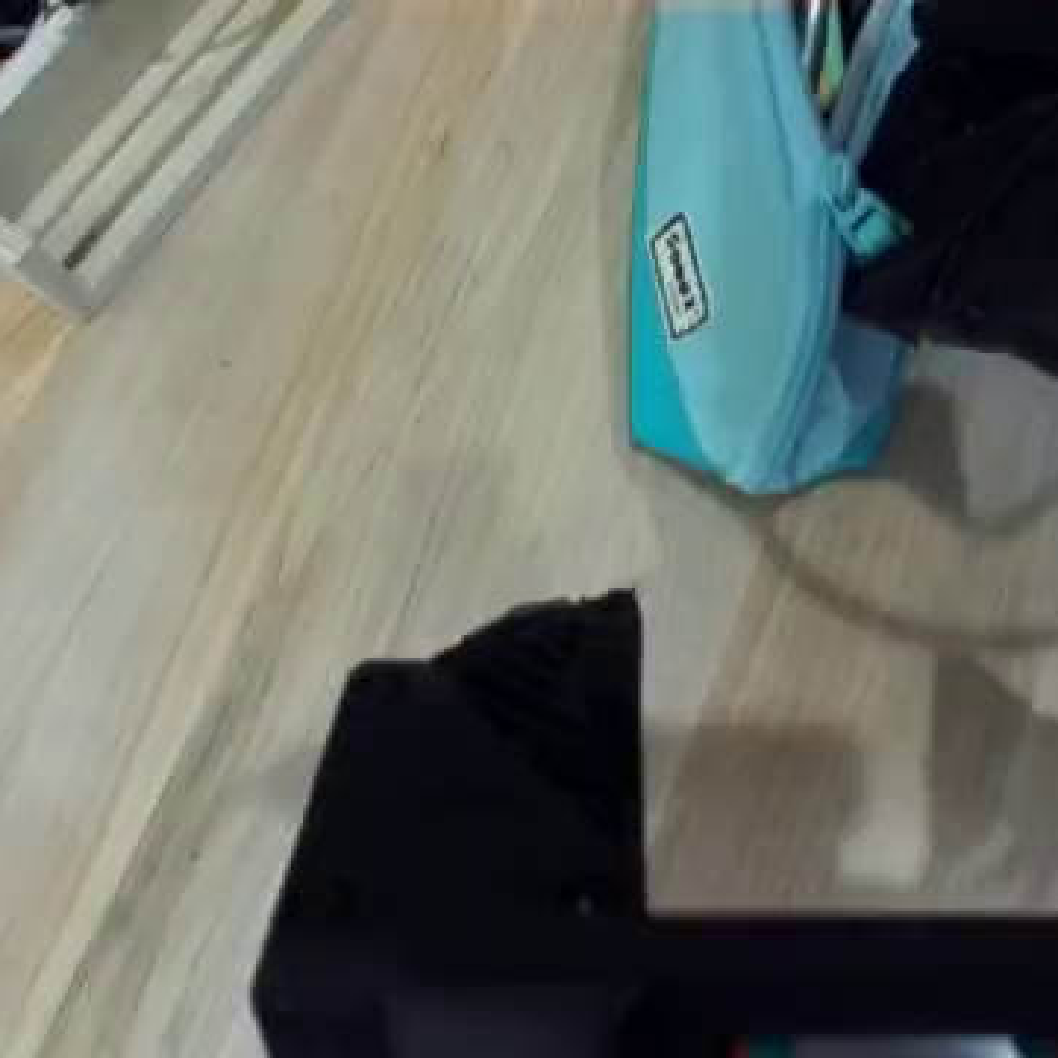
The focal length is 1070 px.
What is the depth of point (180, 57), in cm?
34.8
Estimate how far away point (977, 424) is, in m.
0.34
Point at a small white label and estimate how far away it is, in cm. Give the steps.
Pixel: (671, 245)
Endpoints: (667, 220), (691, 329)
Size in the image = sqrt((691 - 667)^2 + (329 - 220)^2) = 112 px
True size ≈ 3.3 cm
Depth = focal length * true size / size in the image = 1070 * 3.3 / 112 = 31.5 cm
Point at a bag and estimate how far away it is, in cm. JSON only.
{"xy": [762, 377], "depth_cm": 28.0}
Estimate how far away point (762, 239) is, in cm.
27.4
